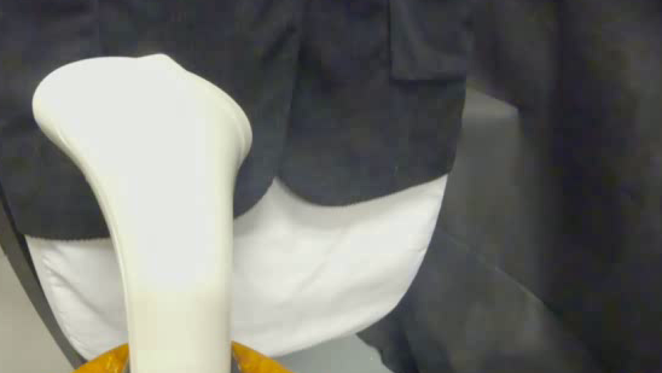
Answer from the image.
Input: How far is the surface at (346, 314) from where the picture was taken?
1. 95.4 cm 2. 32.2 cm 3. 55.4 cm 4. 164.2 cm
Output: 2.
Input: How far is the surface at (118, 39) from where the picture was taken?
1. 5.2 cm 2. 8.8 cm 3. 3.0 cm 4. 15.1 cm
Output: 4.
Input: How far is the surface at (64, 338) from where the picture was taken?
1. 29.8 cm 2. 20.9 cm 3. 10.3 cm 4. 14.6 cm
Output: 1.
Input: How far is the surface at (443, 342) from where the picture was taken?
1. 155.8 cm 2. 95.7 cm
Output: 2.
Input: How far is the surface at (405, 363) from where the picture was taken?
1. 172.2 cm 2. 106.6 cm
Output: 2.
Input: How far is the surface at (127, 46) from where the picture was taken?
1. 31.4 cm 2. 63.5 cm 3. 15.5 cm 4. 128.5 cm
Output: 3.
